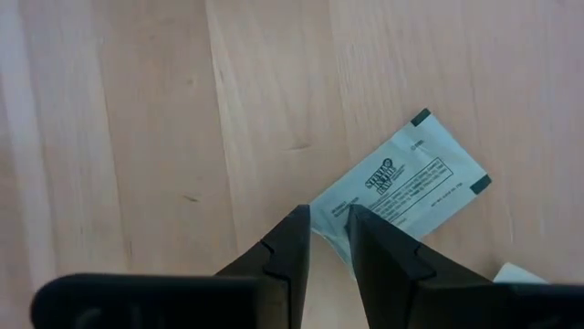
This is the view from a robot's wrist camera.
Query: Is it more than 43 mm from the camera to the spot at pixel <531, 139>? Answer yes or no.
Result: Yes
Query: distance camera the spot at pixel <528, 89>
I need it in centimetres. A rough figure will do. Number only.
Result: 9
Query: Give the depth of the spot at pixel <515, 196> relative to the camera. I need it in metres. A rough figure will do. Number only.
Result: 0.09
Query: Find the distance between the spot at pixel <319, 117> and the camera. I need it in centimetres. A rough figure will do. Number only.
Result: 10
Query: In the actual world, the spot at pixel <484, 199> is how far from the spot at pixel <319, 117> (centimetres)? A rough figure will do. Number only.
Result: 6
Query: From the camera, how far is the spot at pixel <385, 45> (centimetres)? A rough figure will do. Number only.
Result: 9
